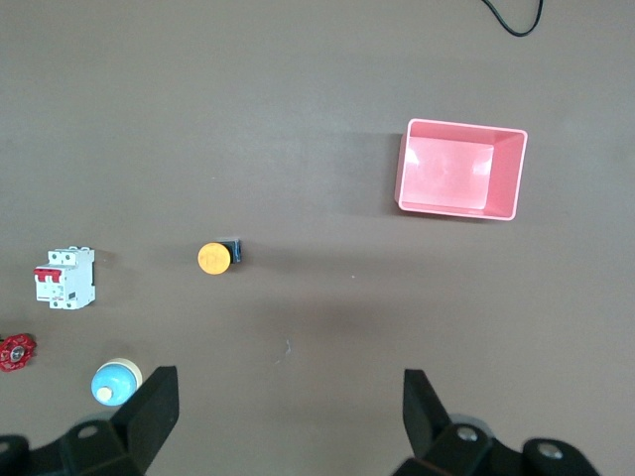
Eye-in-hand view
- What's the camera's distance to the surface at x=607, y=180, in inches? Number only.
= 20.9
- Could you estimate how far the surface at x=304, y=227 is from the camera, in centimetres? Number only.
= 53.6
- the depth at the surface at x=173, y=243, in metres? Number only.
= 0.537
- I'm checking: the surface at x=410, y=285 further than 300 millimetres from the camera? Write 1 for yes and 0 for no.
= 1
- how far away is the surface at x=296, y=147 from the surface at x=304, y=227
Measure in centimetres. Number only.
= 11.0
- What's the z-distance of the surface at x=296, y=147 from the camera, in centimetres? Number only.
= 52.2
